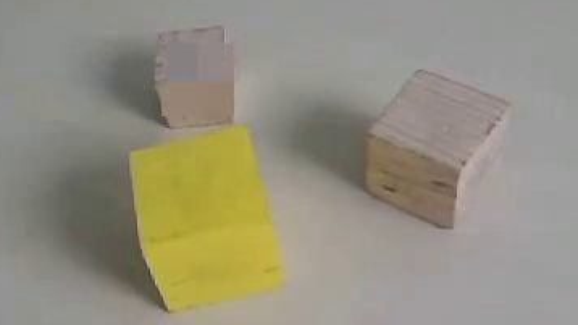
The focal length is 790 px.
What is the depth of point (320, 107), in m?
0.466
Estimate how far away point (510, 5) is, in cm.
48.8
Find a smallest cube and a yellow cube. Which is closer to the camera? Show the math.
Smallest cube: at (194, 57), depth ~ 44.7 cm
Yellow cube: at (209, 241), depth ~ 35.9 cm
Compare the depths: 35.9 < 44.7
Answer: yellow cube
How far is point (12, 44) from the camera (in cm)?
54.2
